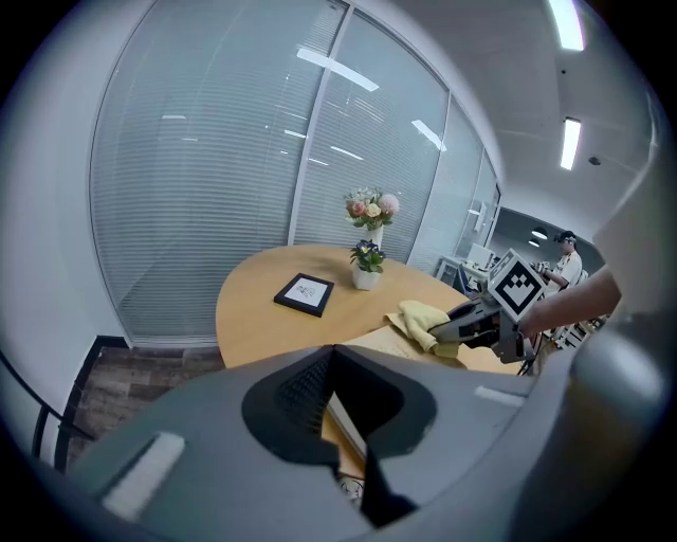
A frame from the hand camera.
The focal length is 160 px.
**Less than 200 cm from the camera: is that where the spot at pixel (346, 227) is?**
yes

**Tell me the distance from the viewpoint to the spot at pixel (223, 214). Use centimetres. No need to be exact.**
61 cm

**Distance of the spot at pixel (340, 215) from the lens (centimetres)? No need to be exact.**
90 cm

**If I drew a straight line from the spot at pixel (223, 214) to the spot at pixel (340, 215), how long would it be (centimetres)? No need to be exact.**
61 cm

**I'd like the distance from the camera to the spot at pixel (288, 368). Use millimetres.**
69 mm

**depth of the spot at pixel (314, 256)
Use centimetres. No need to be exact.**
67 cm

